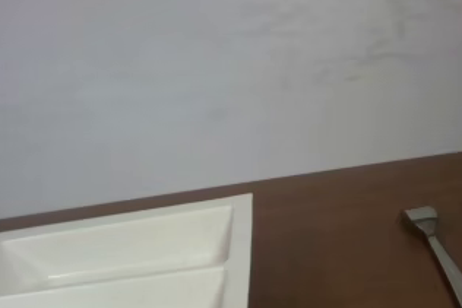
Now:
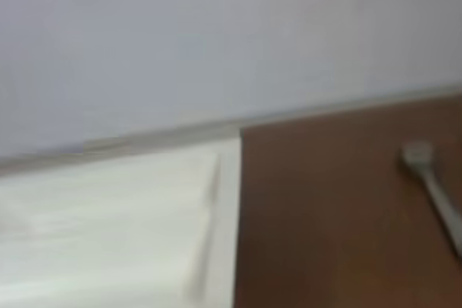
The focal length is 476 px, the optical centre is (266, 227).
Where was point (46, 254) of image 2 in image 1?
[63, 307]
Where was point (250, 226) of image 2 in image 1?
[261, 282]
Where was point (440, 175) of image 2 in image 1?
[444, 234]
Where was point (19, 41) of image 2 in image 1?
[45, 102]
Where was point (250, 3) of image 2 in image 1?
[262, 69]
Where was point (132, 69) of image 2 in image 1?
[149, 128]
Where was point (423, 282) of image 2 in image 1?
out of view
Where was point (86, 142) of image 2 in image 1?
[103, 195]
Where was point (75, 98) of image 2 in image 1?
[94, 154]
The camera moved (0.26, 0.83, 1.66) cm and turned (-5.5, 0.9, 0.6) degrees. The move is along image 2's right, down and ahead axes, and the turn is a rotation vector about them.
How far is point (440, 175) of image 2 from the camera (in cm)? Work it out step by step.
In image 1: (444, 234)
Lens distortion: small
Corrected for the turn = (444, 234) rotated by (5.5, -0.9, -0.6) degrees = (436, 186)
Parallax in y = 186 - 175 = 11 px
Pixels from centre = 186 - 227 = -41 px
Depth = (focal length · move down - pixels from centre · move ahead) / parallax = (476 · 0.83 - (-41) · 1.66) / 11 = (395.08 - (-68.06)) / 11 = 463.14 / 11 = 42.1 cm
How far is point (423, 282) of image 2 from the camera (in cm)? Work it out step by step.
In image 1: out of view, so can't triangulate
Depth ≈ 32.3 cm
